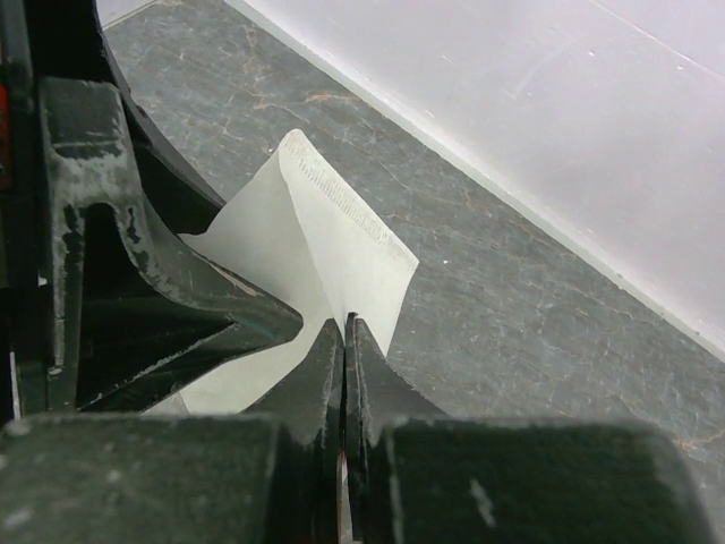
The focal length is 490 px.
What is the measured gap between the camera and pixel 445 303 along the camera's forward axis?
54.4 centimetres

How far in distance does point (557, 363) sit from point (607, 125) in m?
0.253

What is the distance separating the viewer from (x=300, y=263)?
15.8 cm

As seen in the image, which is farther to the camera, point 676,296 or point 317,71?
point 317,71

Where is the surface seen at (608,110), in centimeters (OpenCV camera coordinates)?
(24.6, -16.1, 49.2)

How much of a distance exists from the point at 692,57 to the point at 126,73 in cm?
62.8

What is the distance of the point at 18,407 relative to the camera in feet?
0.359

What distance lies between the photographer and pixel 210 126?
1.996ft

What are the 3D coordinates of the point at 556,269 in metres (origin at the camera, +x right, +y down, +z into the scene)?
(0.231, -0.003, 0.586)

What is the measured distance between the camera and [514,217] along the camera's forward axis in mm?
612

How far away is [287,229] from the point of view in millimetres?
153

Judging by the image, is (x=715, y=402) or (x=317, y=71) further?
(x=317, y=71)

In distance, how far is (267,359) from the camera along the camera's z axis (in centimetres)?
17.2

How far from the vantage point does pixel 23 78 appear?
73mm

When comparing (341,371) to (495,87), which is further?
(495,87)

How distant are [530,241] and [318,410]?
0.564 m

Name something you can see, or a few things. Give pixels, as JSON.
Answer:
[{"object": "filter", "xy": [326, 244]}]

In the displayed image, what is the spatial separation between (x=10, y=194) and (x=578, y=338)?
564 mm
